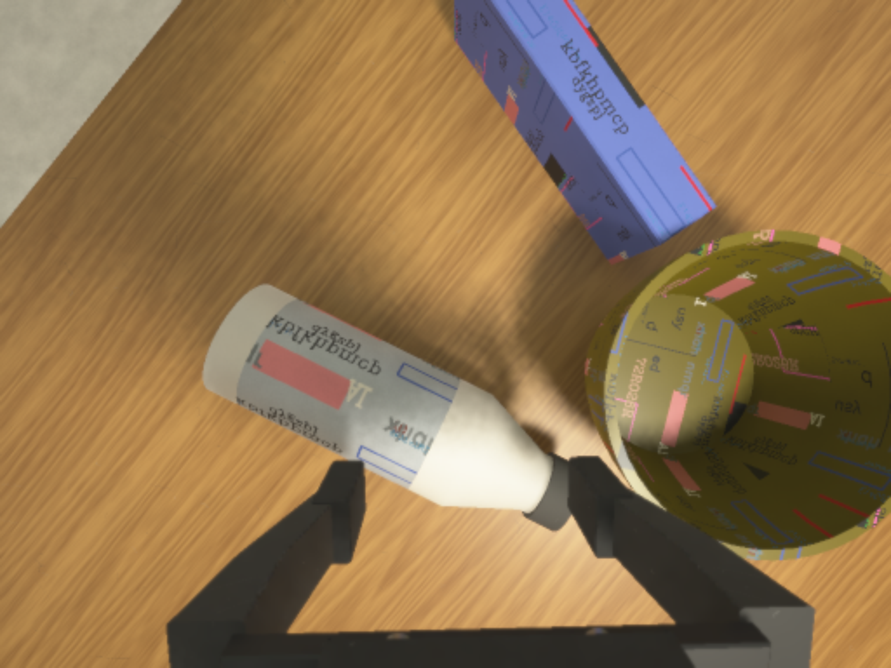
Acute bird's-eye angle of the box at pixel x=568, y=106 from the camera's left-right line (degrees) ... 55
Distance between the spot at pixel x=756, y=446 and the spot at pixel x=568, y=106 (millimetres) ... 166
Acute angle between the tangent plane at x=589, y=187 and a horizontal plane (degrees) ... 90
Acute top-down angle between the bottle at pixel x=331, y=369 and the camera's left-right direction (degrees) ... 26
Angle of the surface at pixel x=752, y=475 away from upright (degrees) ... 11
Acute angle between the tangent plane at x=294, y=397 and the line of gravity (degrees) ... 75
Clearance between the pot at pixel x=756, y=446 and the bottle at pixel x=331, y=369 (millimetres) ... 14
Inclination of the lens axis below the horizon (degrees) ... 88
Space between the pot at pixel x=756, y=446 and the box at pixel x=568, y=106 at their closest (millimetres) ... 7
